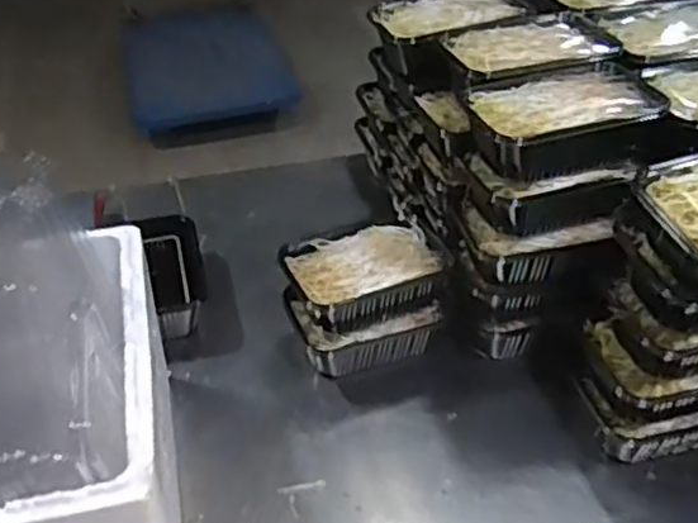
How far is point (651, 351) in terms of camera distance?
745 millimetres

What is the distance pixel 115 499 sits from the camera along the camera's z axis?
0.559 meters

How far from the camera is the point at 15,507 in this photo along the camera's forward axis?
1.801 ft

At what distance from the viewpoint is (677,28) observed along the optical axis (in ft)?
3.002

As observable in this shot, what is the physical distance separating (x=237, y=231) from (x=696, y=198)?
653 millimetres

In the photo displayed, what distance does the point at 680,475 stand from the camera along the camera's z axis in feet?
2.832

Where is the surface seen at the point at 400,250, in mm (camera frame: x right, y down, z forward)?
(58, -13, 907)

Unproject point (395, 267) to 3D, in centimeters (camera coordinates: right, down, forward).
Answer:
(5.0, 0.6, 87.5)

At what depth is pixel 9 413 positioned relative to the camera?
23.49 inches

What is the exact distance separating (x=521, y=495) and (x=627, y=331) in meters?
0.198

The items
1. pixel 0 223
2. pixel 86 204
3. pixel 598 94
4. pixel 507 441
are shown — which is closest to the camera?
pixel 0 223

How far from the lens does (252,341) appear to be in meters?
0.985

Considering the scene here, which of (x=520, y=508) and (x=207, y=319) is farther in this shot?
(x=207, y=319)

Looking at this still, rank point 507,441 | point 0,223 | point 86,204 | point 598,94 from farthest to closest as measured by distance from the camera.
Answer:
point 86,204 → point 507,441 → point 598,94 → point 0,223

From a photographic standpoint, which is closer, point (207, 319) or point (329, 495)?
point (329, 495)

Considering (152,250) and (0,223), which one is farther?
(152,250)

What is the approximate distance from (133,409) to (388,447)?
33.2cm

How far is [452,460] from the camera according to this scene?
2.792ft

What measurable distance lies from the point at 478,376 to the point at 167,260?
414mm

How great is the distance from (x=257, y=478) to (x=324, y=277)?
220mm

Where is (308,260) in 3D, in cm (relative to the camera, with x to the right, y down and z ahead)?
(-4.6, -0.2, 89.6)

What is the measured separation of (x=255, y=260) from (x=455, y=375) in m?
0.324

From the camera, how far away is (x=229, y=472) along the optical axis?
83.3cm
